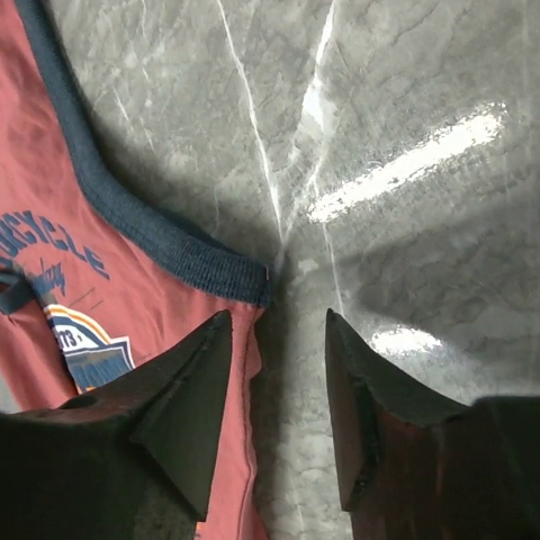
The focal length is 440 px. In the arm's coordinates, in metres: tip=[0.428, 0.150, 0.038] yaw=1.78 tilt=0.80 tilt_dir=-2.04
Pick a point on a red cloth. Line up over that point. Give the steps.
Red cloth: at (47, 259)
Where the gripper would land: (318, 297)
Offset right in the picture ≈ -0.217 m
Offset up in the picture ≈ -0.036 m (measured parallel to the ground, though from here the point appears above the landing spot)
Picture right, in the arm's axes = (cos(yaw), sin(yaw)) = (cos(1.78), sin(1.78)) = (-0.208, 0.978)
Picture up, in the arm's axes = (-sin(yaw), cos(yaw)) = (-0.978, -0.208)
Move = offset right × picture right + offset up × picture up = -0.217 × (-0.208, 0.978) + (-0.036) × (-0.978, -0.208) = (0.080, -0.205) m
Goal = tip + move = (0.428, 0.150) + (0.080, -0.205) = (0.508, -0.055) m
Length of the move = √(0.080² + (-0.205)²) = 0.220 m
Lined up before moving (within 0.02 m)? 0.220 ≥ 0.02, so no
